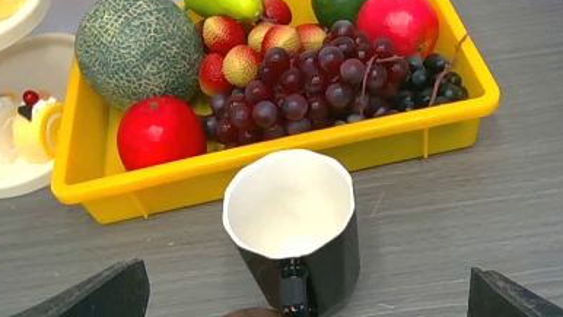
Operator: For the part of the yellow tray at x=423, y=130 to be deleted by the crop, which half of the frame should be trimmed off, left or right?
A) right B) left
Robot: A)
Operator: Is the claim 'the yellow tray at x=423, y=130 is not on the right side of the photo' correct?
A) yes B) no
Robot: B)
